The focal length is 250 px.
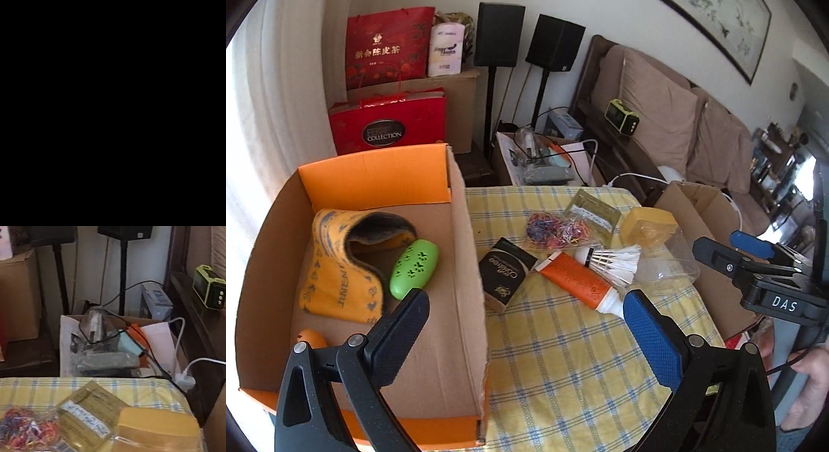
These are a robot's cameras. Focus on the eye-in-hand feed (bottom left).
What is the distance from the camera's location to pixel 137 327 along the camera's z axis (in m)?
0.800

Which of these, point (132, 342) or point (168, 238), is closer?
point (132, 342)

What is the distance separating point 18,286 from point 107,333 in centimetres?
28.2

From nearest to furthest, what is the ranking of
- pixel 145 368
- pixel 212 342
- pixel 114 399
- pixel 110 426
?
1. pixel 110 426
2. pixel 114 399
3. pixel 212 342
4. pixel 145 368

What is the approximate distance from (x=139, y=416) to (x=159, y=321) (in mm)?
620

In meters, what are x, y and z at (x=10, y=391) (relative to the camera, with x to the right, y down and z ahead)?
(-0.151, 0.074, 0.343)

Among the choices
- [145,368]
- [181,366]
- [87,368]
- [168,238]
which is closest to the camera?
[87,368]

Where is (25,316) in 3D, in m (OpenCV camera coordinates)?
(-0.257, -0.074, 0.728)

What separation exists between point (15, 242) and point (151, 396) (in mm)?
636

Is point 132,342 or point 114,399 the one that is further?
point 132,342

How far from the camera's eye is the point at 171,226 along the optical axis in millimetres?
977

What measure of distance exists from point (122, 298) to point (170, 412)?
2.640 feet

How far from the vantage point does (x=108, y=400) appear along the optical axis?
0.342 meters

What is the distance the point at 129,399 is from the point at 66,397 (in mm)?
88

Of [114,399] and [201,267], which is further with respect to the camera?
[201,267]

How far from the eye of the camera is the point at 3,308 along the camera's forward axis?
68.9cm

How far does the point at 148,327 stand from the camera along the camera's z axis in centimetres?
80.9

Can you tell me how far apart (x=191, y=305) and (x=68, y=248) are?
0.532 meters

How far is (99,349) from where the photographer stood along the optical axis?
660mm

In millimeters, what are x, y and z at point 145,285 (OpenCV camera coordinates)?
(141, -229, 1059)

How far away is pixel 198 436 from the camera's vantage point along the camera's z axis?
23.6 centimetres

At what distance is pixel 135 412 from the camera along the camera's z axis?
25.8 cm

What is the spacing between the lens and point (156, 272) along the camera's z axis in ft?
3.537
